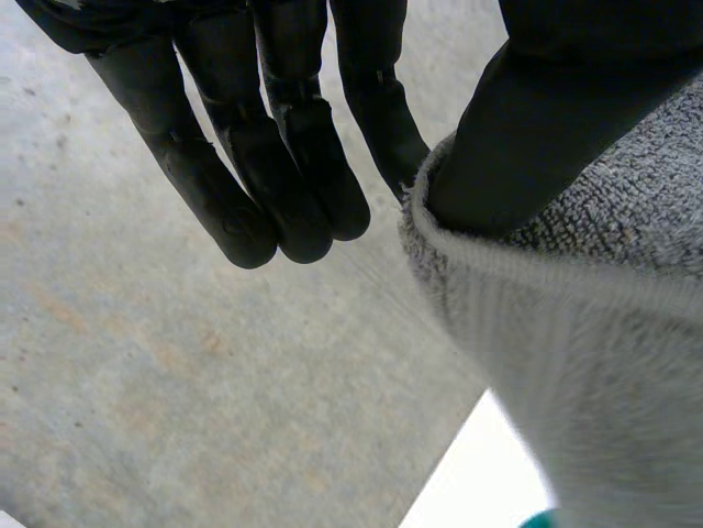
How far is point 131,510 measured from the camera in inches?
23.13

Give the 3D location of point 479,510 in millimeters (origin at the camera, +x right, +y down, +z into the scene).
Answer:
(176, 337, 592)

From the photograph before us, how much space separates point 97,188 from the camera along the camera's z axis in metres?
0.618

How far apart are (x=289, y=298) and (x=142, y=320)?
0.701 feet

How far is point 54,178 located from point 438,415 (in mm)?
684

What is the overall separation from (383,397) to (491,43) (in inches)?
27.98

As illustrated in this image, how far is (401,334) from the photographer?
71.6 cm

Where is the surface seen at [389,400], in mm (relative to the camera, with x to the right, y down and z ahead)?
(59, 215, 695)

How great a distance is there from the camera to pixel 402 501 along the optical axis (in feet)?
2.225

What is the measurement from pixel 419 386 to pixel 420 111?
1.599ft

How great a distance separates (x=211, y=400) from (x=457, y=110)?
2.167ft

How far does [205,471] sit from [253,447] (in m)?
0.072

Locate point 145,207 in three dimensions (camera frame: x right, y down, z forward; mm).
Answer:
(-305, -89, 633)

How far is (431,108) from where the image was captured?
79.4 centimetres

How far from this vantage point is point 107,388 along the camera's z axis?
597mm

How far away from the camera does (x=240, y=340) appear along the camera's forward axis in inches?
25.49

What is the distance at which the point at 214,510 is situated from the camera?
0.610 m

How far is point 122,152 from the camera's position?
0.630 meters
